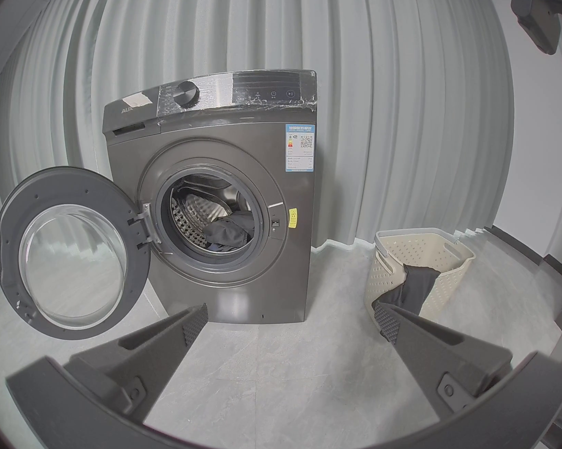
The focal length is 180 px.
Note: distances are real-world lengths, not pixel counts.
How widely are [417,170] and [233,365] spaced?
4.864 ft

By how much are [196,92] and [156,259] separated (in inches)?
20.17

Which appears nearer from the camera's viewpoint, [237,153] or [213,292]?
[237,153]

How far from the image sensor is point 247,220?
0.661 meters

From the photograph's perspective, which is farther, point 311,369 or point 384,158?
point 384,158

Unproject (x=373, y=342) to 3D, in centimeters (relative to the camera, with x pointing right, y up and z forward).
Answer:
(35.2, -46.4, 56.9)

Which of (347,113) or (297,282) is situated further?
(347,113)

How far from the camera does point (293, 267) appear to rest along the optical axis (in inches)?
21.09

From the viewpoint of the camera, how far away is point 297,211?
45.6 centimetres

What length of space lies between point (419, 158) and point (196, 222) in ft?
4.537

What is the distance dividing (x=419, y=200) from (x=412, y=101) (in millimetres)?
678

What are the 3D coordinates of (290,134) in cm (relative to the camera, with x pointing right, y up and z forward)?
(2.1, 20.2, 37.1)

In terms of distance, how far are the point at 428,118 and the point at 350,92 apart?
0.588m

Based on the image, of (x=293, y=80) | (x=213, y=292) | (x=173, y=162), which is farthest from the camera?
(x=213, y=292)

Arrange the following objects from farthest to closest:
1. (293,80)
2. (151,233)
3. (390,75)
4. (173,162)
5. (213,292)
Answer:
(390,75) → (213,292) → (151,233) → (173,162) → (293,80)

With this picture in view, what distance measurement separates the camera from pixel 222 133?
0.366 meters

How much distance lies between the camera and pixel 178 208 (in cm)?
59.2

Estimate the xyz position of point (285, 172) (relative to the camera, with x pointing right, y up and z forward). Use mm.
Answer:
(11, 124, 410)

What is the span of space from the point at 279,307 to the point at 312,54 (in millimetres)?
1193

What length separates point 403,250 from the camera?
68.9 cm

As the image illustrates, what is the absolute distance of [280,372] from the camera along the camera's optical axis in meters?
0.504

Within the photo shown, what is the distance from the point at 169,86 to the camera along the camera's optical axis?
0.313m

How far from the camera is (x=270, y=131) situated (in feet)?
1.205
